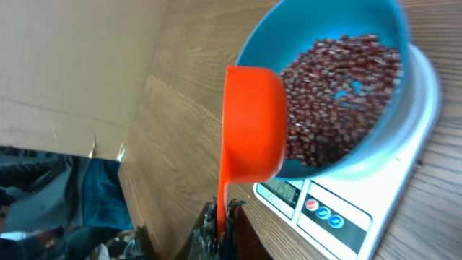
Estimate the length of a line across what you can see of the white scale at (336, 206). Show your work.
Physical size ≈ 17.4 cm
Edges: (299, 233), (439, 108)
Size in the image = √((439 - 299)² + (233 - 108)²) = 188 px
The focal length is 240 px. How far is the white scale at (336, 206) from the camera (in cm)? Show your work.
Distance from the camera = focal length × physical size / size in the image = 240 × 17.4 / 188 = 22.2 cm
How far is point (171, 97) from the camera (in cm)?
66.1
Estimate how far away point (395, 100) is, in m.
0.13
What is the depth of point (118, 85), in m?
0.88
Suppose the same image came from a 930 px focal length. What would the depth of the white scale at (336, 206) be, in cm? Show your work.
Distance from the camera = focal length × physical size / size in the image = 930 × 17.4 / 188 = 86.1 cm
